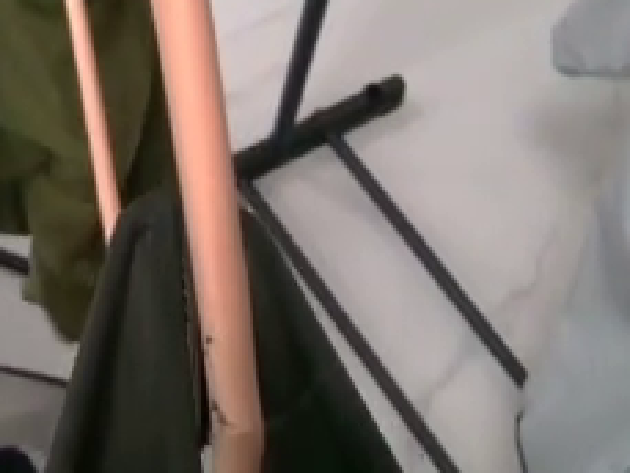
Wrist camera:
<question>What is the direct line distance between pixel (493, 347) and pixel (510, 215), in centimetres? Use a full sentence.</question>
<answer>Going straight from pixel (493, 347) to pixel (510, 215) covers 19.7 cm.</answer>
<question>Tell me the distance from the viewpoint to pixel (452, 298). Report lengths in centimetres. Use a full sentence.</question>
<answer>In this image, the depth of pixel (452, 298) is roughly 118.5 cm.</answer>
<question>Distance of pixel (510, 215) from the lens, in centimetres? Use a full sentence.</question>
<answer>From the viewpoint of this photo, pixel (510, 215) is 126.5 cm away.</answer>
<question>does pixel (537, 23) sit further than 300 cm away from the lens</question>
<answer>no</answer>
